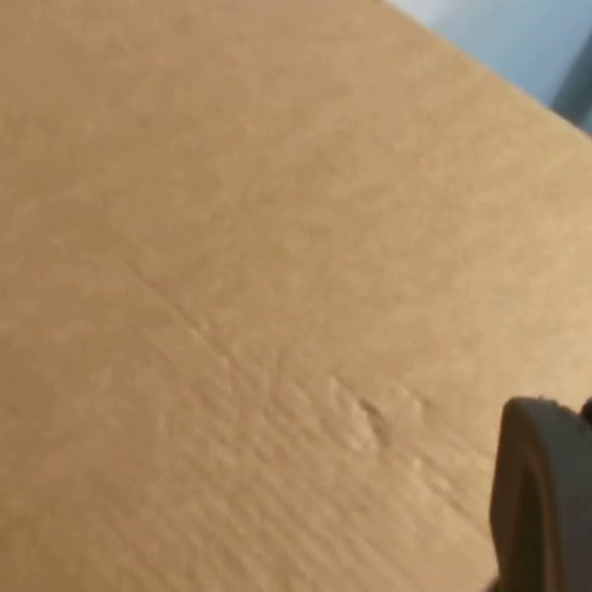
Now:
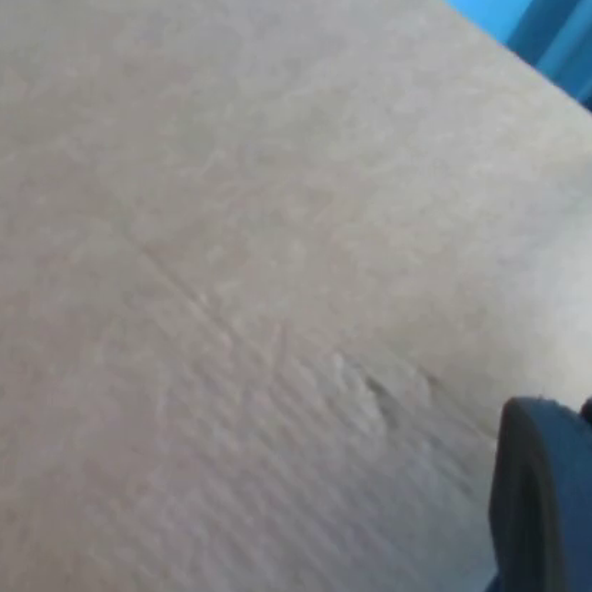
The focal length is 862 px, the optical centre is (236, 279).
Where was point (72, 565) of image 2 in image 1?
[74, 567]
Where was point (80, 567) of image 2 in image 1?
[82, 569]
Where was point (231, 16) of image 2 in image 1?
[241, 69]
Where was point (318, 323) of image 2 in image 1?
[315, 348]
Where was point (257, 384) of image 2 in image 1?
[254, 404]
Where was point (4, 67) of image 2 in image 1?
[28, 124]
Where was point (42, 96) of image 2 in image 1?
[61, 148]
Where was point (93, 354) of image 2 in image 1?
[100, 378]
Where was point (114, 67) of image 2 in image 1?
[129, 120]
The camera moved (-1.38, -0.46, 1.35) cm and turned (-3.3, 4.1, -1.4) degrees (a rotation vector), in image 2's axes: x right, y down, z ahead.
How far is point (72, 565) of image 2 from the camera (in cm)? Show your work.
Match in image 1: (74, 567)
Lens distortion: small
Without the rotation = (74, 567) rotated by (3.3, -4.1, 1.4) degrees = (6, 512)
Shift in x = 6 - 72 = -66 px
Pixels from centre = 6 - 236 = -230 px
Depth = (focal length * move right - pixels from centre * move ahead) / shift = (862 * (-1.38) - (-230) * 1.35) / (-66) = (-1189.56 - (-310.5)) / (-66) = -879.06 / (-66) = 13.3 cm
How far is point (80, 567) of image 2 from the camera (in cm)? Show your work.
Match in image 1: (82, 569)
Lens distortion: small
Without the rotation = (82, 569) rotated by (3.3, -4.1, 1.4) degrees = (14, 514)
Shift in x = 14 - 80 = -66 px
Pixels from centre = 14 - 236 = -222 px
Depth = (focal length * move right - pixels from centre * move ahead) / shift = (862 * (-1.38) - (-222) * 1.35) / (-66) = (-1189.56 - (-299.7)) / (-66) = -889.86 / (-66) = 13.5 cm
